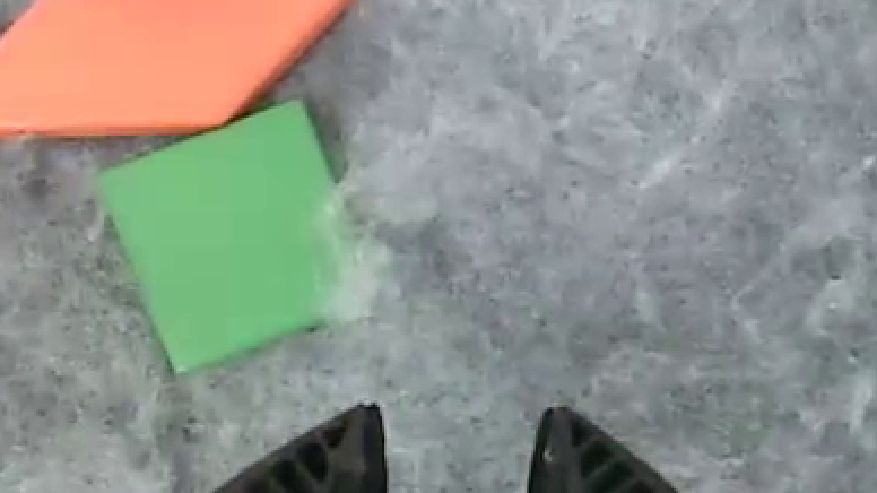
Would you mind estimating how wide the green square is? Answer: 32 millimeters
